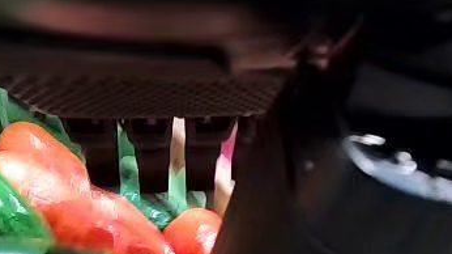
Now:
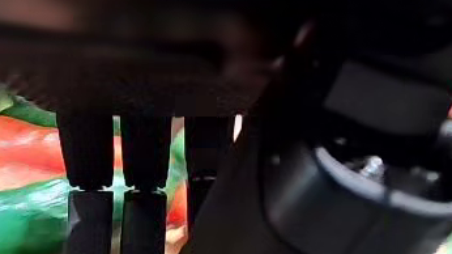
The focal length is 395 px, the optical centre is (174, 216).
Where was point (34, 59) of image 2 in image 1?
on the gripper
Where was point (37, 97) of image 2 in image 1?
on the gripper
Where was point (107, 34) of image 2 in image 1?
on the gripper
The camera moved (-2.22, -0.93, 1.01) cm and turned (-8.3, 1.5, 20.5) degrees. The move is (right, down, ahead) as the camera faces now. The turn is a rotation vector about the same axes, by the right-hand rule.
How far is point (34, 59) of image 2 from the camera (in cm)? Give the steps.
Match in image 1: it moves with the camera, so can't triangulate
Depth ≈ 5.8 cm
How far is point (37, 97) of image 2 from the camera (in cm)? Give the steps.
Match in image 1: it moves with the camera, so can't triangulate
Depth ≈ 7.8 cm
